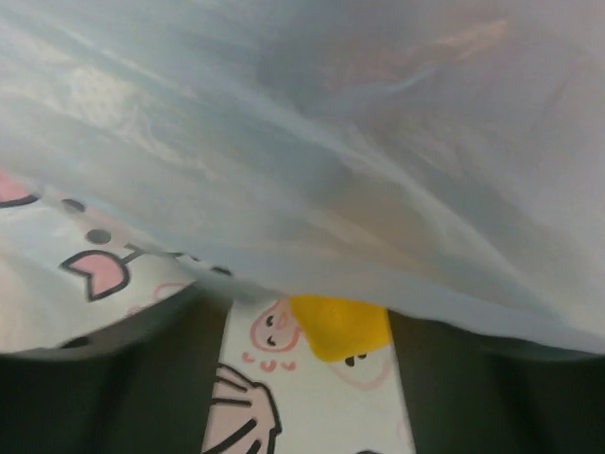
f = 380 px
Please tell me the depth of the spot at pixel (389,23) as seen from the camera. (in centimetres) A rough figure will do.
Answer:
21 cm
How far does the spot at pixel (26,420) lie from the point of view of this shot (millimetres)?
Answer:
49 mm
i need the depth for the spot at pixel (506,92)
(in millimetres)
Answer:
217 mm
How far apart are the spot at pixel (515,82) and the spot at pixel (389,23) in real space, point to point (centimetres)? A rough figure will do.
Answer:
8 cm
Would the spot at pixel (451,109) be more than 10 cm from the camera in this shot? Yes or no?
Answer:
Yes
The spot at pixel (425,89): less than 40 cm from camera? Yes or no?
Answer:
Yes
